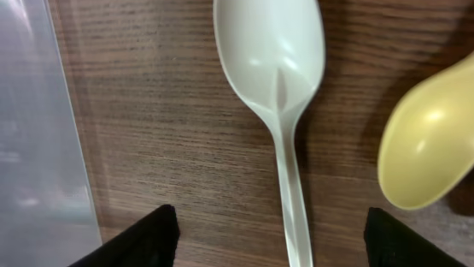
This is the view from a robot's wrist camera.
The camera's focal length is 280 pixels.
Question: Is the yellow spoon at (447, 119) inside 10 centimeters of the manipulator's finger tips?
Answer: yes

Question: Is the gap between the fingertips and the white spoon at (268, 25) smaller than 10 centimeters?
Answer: yes

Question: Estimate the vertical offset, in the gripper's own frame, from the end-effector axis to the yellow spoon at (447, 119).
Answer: 3.2 centimeters up

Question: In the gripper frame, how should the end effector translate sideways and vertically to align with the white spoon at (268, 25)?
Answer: 0.1 centimeters left and 6.1 centimeters up

